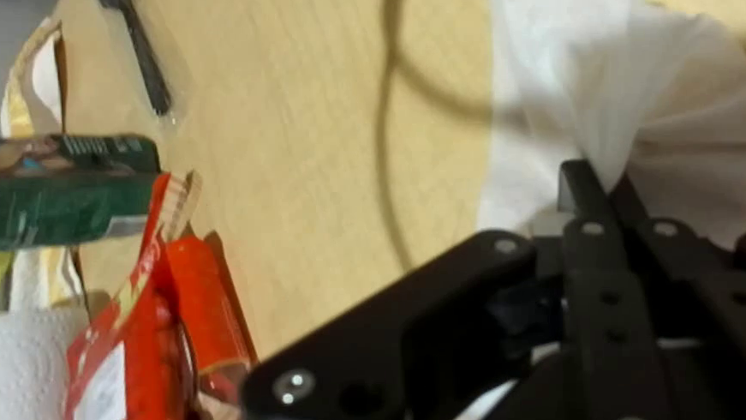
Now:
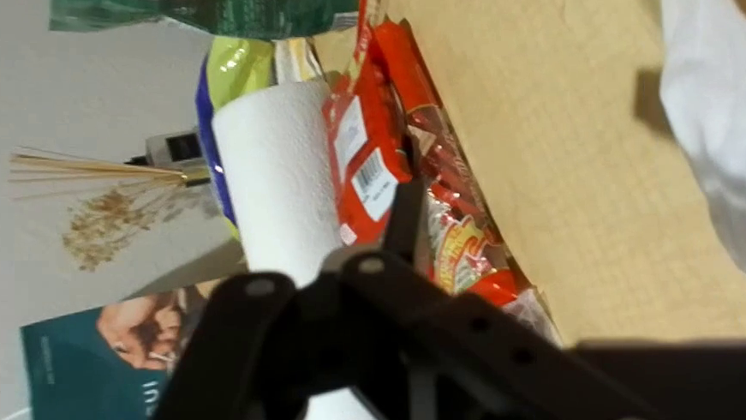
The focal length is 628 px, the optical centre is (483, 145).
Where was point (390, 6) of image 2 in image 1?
[196, 213]
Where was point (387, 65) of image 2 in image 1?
[178, 298]
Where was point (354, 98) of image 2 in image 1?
[118, 344]
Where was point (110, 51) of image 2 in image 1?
out of view
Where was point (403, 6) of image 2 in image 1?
[215, 215]
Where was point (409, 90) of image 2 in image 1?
[207, 338]
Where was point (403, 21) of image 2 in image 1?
[212, 235]
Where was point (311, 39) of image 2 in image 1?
[74, 247]
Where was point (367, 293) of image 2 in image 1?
on the gripper
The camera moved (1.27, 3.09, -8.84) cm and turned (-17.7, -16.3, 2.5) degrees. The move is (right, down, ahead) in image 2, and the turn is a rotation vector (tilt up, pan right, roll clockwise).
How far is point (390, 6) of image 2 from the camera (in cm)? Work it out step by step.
Match in image 1: (196, 213)
Lens distortion: small
Without the rotation = (196, 213) rotated by (17.7, 16.3, -2.5) degrees = (390, 26)
Parallax in y = 26 − 6 = 20 px
Pixels from centre = 26 − 145 = -119 px
Depth = (focal length × move down − pixels from centre × move ahead) / parallax = (628 × 3.09 − (-119) × (-8.84)) / 20 = (1940.52 − 1051.96) / 20 = 888.56 / 20 = 44.4 cm
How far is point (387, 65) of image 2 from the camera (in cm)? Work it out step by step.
Match in image 1: (178, 298)
Lens distortion: small
Without the rotation = (178, 298) rotated by (17.7, 16.3, -2.5) degrees = (385, 103)
Parallax in y = 103 − 65 = 38 px
Pixels from centre = 103 − 145 = -42 px
Depth = (focal length × move down − pixels from centre × move ahead) / parallax = (628 × 3.09 − (-42) × (-8.84)) / 38 = (1940.52 − 371.28) / 38 = 1569.24 / 38 = 41.3 cm
